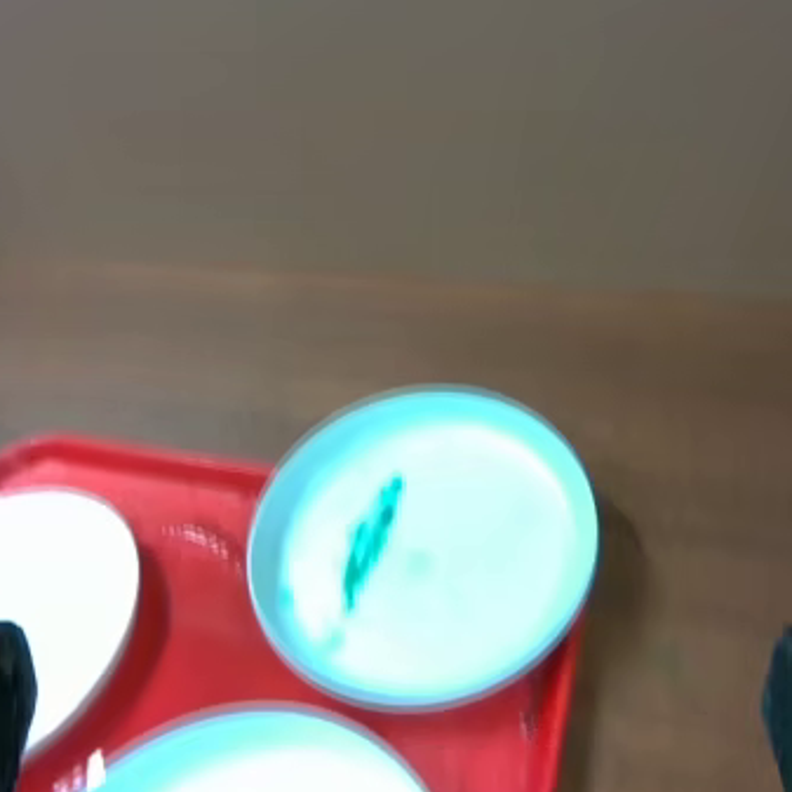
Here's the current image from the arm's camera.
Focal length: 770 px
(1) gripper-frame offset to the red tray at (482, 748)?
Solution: 3.6 centimetres right, 21.6 centimetres down, 16.6 centimetres forward
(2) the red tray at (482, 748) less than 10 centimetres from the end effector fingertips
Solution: no
